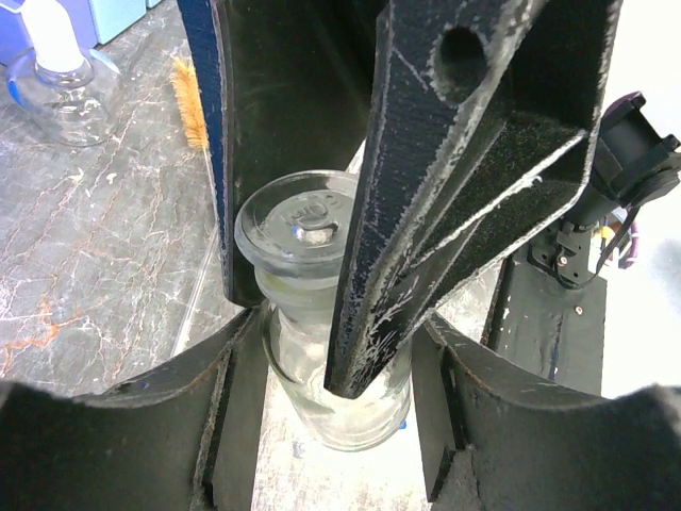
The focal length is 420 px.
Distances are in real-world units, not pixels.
<question>Next, the distance between the spot at (502, 456) and the spot at (238, 482). Answer in a sentence.</question>
<answer>I'd say 0.067 m.</answer>
<question>what is distance of the spot at (213, 401) to the camera
Tell me briefly.</question>
<answer>Maybe 0.081 m.</answer>
<question>Out of the spot at (502, 456) and the spot at (303, 488), which is closer in? Answer in a sentence.</question>
<answer>The nearer one is the spot at (502, 456).</answer>
<question>I'm trying to figure out if the spot at (591, 19) or the spot at (238, 482) is closer to the camera. Which? Answer in a sentence.</question>
<answer>The nearer one is the spot at (591, 19).</answer>
<question>For this photo, is the spot at (250, 307) or the spot at (550, 442) closer to the camera? Answer in a sentence.</question>
<answer>The spot at (550, 442) is in front.</answer>
<question>I'd like to know the distance between the spot at (250, 307) and the spot at (303, 488). Tell me briefly.</question>
<answer>approx 0.211 m</answer>
